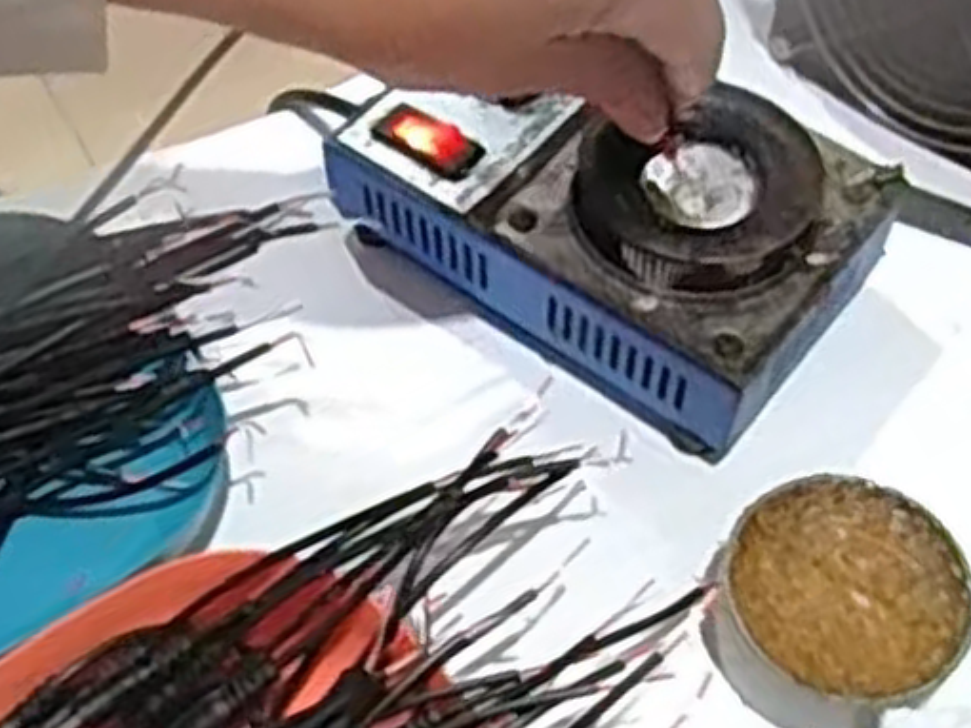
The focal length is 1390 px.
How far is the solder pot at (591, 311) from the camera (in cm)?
42.0
